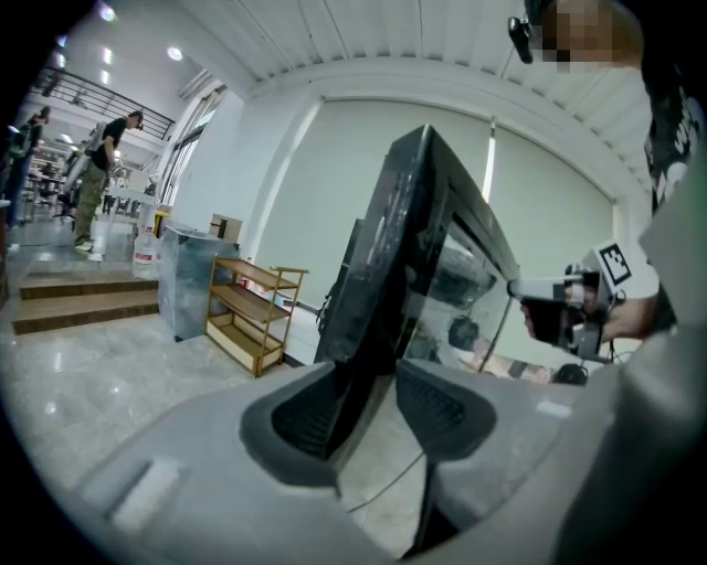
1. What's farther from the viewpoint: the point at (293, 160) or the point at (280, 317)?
point at (293, 160)
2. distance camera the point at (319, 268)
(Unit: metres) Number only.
1.32
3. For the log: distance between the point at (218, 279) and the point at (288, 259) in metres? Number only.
0.62
